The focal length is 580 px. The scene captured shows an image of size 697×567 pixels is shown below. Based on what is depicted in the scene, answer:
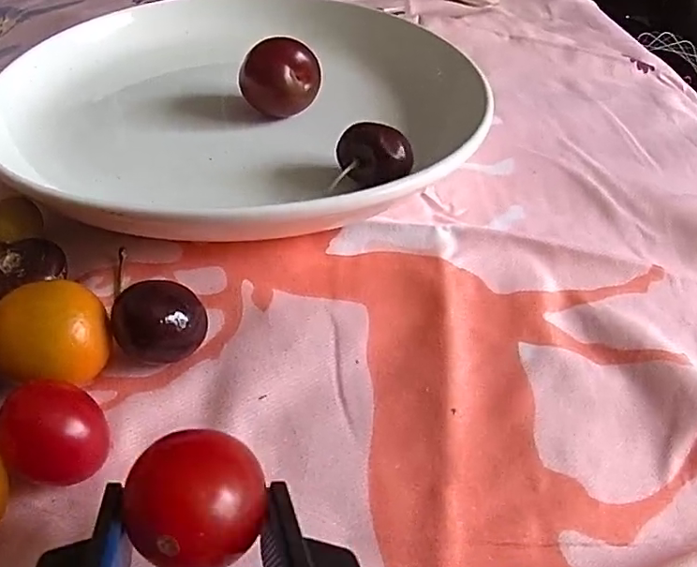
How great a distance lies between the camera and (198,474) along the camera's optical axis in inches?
3.85

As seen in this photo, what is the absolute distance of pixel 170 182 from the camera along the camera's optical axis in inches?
9.33

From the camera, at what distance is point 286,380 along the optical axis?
177 millimetres

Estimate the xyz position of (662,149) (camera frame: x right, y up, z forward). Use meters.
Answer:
(0.199, 0.086, 0.314)

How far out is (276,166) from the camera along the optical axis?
0.823 feet

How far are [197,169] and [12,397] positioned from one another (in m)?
0.141

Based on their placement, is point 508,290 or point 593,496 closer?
point 593,496

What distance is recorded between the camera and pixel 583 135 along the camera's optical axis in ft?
1.028

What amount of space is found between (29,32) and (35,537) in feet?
1.382

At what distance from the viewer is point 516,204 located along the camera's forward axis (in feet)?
0.832

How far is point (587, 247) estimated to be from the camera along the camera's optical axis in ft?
0.780

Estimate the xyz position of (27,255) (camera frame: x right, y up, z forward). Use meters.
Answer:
(-0.113, 0.012, 0.182)

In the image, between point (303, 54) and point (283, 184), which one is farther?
point (303, 54)

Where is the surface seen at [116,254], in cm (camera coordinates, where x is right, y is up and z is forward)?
(-8.7, 1.2, 20.7)

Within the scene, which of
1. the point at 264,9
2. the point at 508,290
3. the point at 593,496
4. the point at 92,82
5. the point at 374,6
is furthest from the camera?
the point at 374,6

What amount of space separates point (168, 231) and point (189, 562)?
0.396 feet

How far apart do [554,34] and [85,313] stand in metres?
0.442

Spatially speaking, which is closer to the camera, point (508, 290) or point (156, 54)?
point (508, 290)

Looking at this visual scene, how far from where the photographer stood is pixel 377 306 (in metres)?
0.203

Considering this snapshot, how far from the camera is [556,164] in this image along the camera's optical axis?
0.930 ft

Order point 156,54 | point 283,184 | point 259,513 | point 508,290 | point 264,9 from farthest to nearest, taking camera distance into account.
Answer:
point 264,9, point 156,54, point 283,184, point 508,290, point 259,513

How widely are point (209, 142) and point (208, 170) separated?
24 mm

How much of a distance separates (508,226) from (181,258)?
13.6 centimetres
